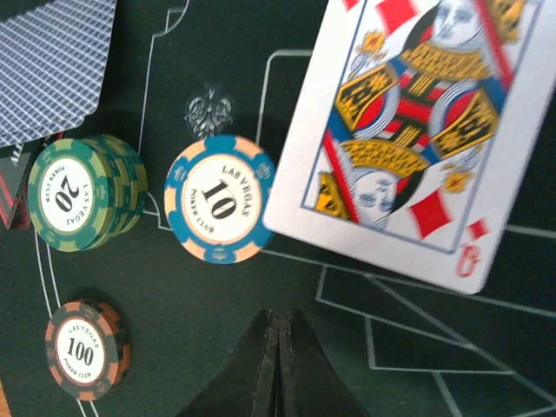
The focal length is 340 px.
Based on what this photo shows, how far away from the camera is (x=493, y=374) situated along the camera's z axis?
92 millimetres

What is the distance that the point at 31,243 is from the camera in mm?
156

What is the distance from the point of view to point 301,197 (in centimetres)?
9.7

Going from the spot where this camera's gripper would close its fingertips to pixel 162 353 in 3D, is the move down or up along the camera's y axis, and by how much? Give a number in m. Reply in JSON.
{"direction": "down", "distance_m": 0.022}

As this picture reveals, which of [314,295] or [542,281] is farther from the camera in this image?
[314,295]

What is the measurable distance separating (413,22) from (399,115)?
0.026 metres

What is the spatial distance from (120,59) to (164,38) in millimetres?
22

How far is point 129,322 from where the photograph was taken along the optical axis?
13.6 cm

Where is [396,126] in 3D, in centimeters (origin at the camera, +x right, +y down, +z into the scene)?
(3.2, -2.2, 9.1)

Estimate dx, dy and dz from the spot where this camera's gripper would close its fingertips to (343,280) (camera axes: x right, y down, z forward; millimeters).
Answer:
(19, -11, 10)

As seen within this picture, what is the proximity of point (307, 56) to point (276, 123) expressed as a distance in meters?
0.023

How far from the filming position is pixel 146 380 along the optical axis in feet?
0.438

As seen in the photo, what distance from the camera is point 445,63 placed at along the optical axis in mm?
89

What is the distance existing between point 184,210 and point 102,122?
2.48 inches

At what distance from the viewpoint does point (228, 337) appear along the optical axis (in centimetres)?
12.0

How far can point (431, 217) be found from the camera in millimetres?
89

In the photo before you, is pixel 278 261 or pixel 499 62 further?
pixel 278 261

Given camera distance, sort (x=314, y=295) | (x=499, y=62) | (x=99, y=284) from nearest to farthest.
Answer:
(x=499, y=62) < (x=314, y=295) < (x=99, y=284)

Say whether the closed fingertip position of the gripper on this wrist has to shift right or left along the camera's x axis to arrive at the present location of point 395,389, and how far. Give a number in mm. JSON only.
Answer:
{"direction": "right", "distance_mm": 34}

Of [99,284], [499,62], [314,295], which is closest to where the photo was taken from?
[499,62]

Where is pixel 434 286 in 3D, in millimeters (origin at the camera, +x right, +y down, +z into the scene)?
(45, 22, 96)

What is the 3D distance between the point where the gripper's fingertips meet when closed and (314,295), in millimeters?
18

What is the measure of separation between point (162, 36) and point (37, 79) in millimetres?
56

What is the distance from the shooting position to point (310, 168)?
0.097 meters

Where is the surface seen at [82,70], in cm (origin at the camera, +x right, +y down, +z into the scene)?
(-7.4, -5.2, 12.7)
